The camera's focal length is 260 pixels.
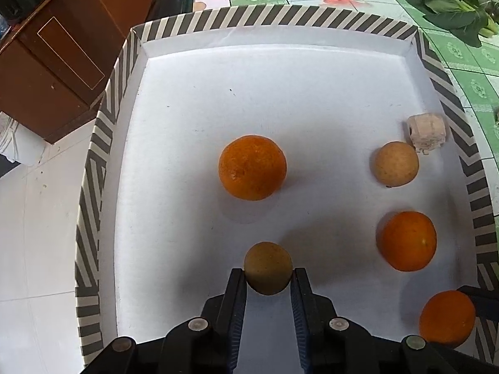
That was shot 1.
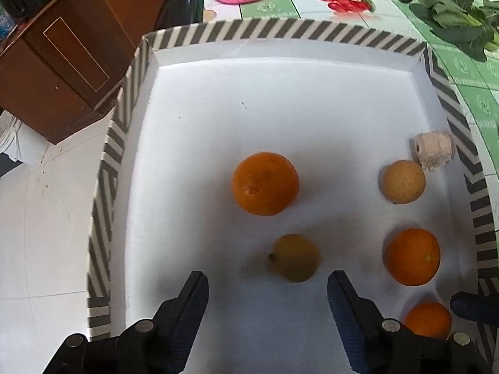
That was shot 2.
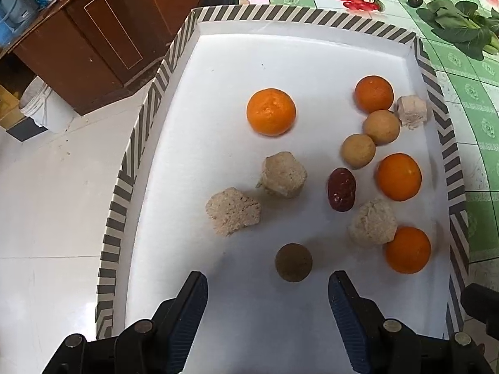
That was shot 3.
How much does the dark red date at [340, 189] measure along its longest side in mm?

28

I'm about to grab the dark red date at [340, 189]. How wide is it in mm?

19

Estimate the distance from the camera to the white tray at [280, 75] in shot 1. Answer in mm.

160

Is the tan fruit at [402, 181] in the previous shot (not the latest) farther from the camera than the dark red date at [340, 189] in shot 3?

No

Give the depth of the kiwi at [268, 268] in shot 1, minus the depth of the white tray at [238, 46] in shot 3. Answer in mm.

-97

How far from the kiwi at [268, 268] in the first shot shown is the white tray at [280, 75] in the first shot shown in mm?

129

